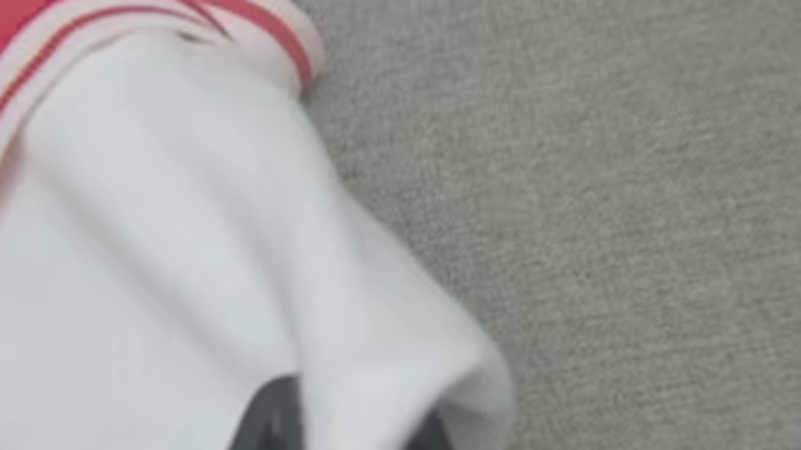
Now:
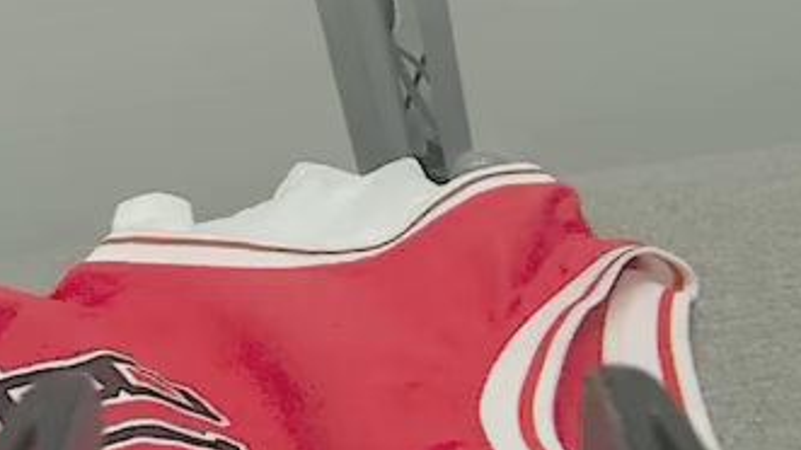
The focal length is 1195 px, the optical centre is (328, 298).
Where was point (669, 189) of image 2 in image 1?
out of view
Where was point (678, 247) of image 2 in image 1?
out of view
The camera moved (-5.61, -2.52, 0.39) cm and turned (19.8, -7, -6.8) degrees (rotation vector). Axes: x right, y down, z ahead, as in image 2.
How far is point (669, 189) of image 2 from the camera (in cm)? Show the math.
In image 1: out of view, so can't triangulate
Depth by eye ≈ 39.0 cm
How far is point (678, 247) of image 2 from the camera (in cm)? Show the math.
In image 1: out of view, so can't triangulate
Depth by eye ≈ 34.7 cm
